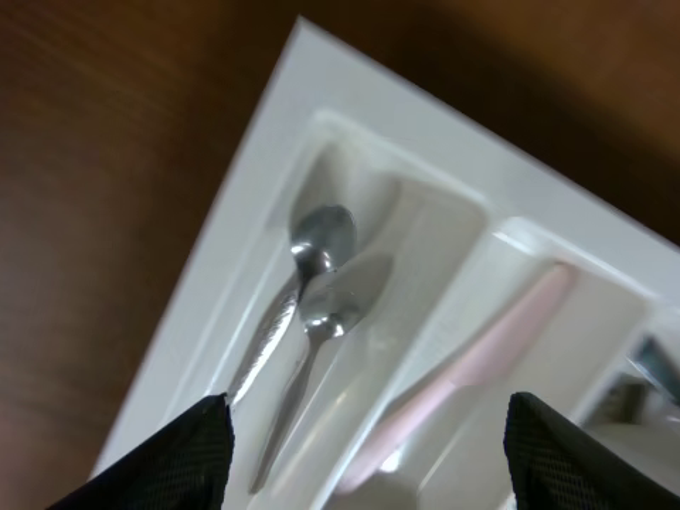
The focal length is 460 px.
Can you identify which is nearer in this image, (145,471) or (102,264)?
(145,471)

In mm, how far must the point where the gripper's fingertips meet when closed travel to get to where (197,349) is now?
103

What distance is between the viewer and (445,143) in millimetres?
158

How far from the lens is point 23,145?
0.204 m

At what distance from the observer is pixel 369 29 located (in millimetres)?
190

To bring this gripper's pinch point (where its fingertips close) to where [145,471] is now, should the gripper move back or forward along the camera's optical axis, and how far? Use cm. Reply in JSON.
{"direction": "back", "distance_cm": 3.0}

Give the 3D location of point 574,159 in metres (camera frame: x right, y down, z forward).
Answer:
(0.110, -0.045, 0.207)

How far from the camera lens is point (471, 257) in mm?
217

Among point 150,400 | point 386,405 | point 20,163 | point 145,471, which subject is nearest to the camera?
point 145,471

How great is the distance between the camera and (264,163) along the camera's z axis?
15.9 cm

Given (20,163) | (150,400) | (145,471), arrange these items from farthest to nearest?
(20,163)
(150,400)
(145,471)

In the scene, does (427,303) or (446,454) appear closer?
(427,303)

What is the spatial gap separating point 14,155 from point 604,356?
10.57 inches

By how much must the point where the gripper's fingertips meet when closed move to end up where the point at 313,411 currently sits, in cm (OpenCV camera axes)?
(-1.9, 4.8, 14.8)

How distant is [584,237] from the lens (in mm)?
169

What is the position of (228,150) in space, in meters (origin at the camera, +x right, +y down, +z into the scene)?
(-0.048, -0.046, 0.205)

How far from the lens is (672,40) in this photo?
192 millimetres

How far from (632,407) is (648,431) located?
0.075 feet

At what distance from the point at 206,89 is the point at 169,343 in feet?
0.345

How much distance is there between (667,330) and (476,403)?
108mm

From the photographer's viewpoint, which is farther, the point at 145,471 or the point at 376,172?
the point at 376,172

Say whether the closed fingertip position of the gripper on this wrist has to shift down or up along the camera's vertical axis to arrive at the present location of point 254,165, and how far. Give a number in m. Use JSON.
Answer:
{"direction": "up", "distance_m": 0.065}

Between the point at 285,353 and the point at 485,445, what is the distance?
0.116m

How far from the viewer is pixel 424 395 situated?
240 mm

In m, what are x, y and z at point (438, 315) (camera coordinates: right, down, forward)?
(0.049, 0.030, 0.226)

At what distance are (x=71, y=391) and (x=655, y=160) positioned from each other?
0.310m

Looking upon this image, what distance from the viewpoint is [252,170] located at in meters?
0.160
